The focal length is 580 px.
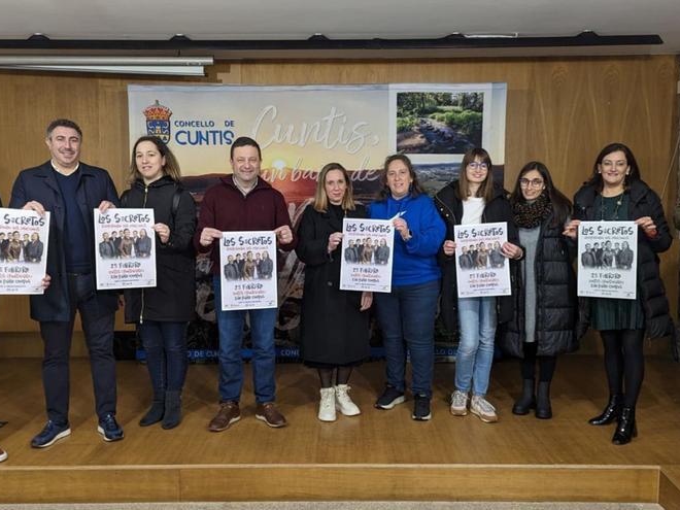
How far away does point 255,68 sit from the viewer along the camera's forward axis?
470cm

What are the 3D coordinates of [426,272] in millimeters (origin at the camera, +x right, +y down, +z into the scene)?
(493, 100, 3296)

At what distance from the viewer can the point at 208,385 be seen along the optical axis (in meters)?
4.15

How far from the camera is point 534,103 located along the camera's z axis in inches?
185

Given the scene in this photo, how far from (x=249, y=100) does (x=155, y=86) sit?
0.77 meters

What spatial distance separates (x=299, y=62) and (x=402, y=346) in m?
2.54

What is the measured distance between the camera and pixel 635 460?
2.88 m

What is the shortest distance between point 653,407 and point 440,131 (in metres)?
2.51

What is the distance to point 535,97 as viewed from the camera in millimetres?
4686

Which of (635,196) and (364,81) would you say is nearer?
(635,196)

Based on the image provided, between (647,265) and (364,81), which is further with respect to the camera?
(364,81)

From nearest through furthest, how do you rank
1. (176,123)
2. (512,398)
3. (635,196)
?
(635,196), (512,398), (176,123)

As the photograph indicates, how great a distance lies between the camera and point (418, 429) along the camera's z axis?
326cm

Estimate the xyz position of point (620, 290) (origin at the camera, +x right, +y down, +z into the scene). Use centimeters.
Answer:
(148, 18, 302)

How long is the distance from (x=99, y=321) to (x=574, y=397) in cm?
298

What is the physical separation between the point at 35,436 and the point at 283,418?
1.35m

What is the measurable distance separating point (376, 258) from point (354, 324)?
0.43m

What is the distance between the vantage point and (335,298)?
3.28 meters

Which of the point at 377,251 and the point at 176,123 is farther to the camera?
the point at 176,123

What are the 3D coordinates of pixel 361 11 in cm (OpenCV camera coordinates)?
(13, -153, 364)

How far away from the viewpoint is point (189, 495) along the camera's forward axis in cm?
286

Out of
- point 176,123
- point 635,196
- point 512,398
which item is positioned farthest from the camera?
point 176,123

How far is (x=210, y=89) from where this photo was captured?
15.3 feet
